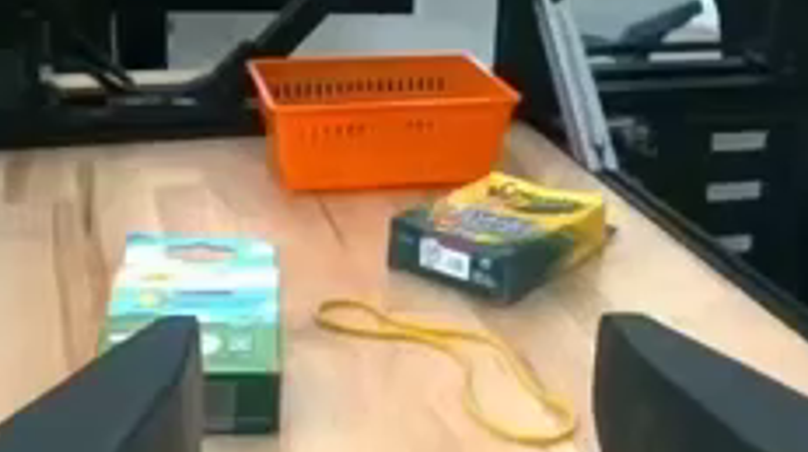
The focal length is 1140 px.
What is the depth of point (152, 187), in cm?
68.9
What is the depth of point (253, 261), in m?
0.521
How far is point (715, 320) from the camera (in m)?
0.536
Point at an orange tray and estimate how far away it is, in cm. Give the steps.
Pixel: (376, 117)
Opposite edges: (266, 126), (507, 117)
Apparent span = sqrt((507 - 266)**2 + (126 - 117)**2) = 241 px
Actual span ~ 14.9 cm
Depth = focal length * actual span / apparent span = 1140 * 14.9 / 241 = 70.5 cm
